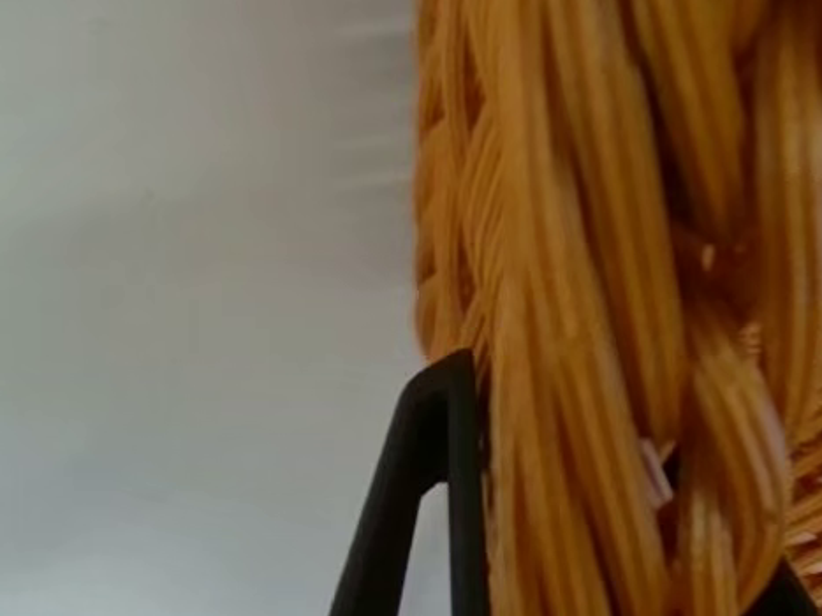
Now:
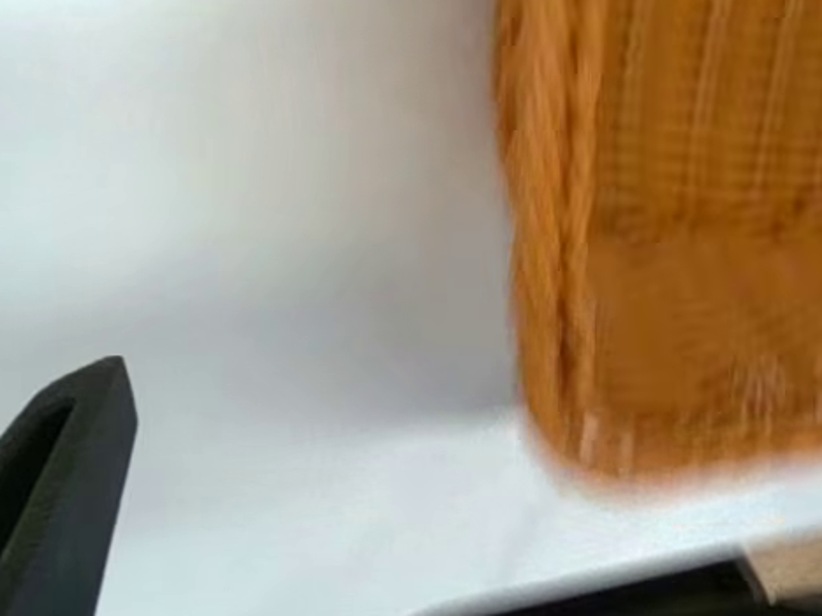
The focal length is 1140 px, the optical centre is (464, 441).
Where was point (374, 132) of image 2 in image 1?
[204, 304]
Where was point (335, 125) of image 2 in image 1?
[132, 303]
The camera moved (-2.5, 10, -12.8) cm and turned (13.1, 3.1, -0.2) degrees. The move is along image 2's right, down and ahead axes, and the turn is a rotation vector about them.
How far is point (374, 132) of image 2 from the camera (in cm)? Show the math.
Same point in image 1: (204, 304)
Lens distortion: small
With the camera's turn undone = (204, 304) rotated by (-13.1, -3.1, 0.2) degrees = (138, 565)
Shift in y = 565 − 132 = 433 px
Pixels from centre = 565 − 441 = 124 px
Depth = (focal length × move down − pixels from centre × move ahead) / shift = (1140 × 10 − 124 × (-12.8)) / 433 = (11400 − (-1587.2)) / 433 = 12987.2 / 433 = 30.0 cm
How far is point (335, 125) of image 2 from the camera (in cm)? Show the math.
Same point in image 1: (132, 303)
Lens distortion: small
With the camera's turn undone = (132, 303) rotated by (-13.1, -3.1, 0.2) degrees = (64, 563)
Shift in y = 563 − 125 = 438 px
Pixels from centre = 563 − 441 = 122 px
Depth = (focal length × move down − pixels from centre × move ahead) / shift = (1140 × 10 − 122 × (-12.8)) / 438 = (11400 − (-1561.6)) / 438 = 12961.6 / 438 = 29.6 cm
